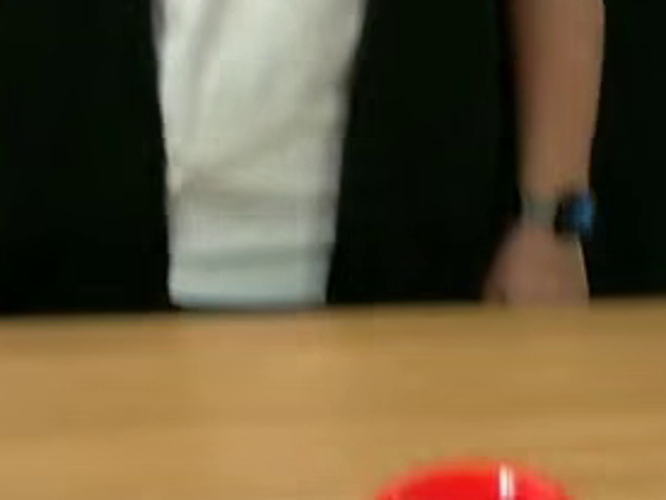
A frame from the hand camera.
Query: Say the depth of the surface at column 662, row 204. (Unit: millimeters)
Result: The surface at column 662, row 204 sits about 813 mm away.
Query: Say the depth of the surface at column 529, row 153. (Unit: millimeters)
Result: The surface at column 529, row 153 sits about 651 mm away.
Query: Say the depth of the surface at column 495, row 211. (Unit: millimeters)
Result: The surface at column 495, row 211 sits about 680 mm away.
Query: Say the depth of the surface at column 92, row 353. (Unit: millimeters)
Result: The surface at column 92, row 353 sits about 631 mm away.
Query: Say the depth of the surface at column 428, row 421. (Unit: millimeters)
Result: The surface at column 428, row 421 sits about 513 mm away.
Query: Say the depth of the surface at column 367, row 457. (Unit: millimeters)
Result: The surface at column 367, row 457 sits about 486 mm away.
